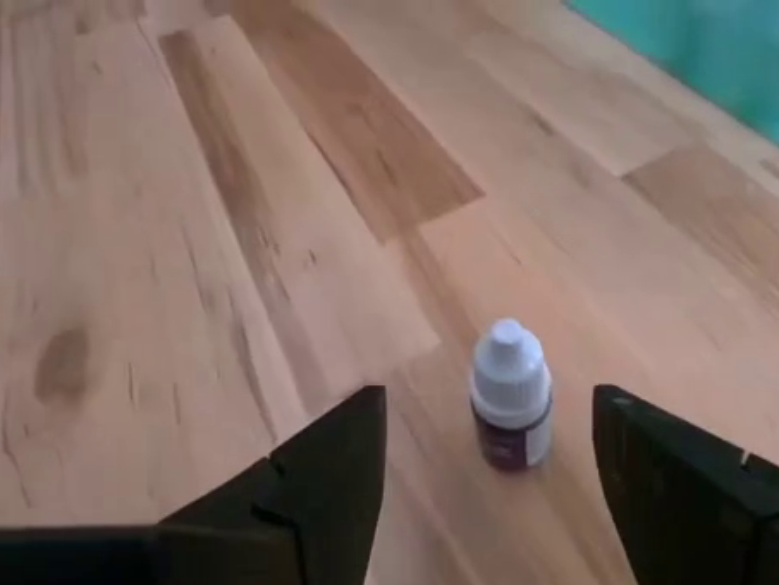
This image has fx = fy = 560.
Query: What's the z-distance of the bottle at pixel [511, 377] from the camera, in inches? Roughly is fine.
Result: 4 inches.
